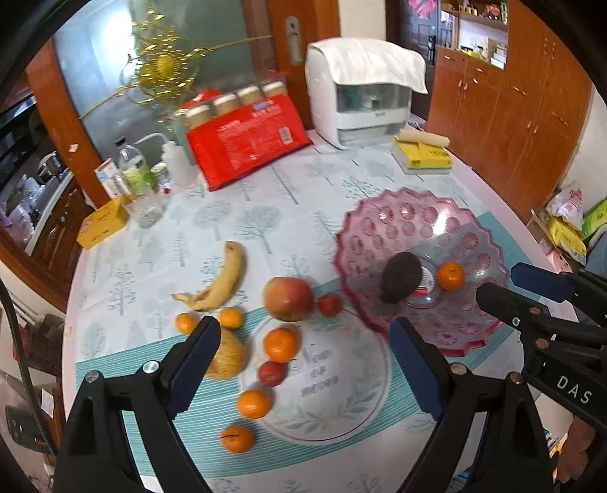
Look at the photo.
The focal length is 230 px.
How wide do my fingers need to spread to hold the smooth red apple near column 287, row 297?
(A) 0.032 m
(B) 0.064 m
B
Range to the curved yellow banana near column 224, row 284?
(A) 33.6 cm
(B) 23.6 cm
A
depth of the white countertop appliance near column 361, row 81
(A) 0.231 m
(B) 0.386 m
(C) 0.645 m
B
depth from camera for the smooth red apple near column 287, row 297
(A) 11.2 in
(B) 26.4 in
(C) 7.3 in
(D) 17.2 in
A
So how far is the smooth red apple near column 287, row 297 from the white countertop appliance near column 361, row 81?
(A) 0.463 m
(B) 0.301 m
A
